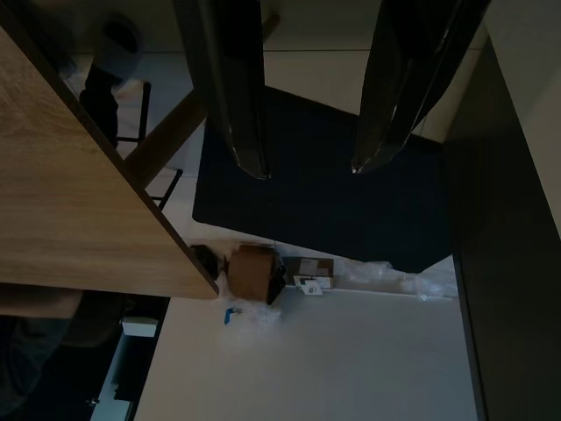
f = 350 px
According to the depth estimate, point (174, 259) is 42 centimetres from the camera.
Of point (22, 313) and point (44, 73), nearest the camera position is point (44, 73).
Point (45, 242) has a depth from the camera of 41 centimetres.
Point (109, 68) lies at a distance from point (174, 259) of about 73 centimetres.
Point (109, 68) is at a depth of 90 centimetres.
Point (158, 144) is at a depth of 38 centimetres.
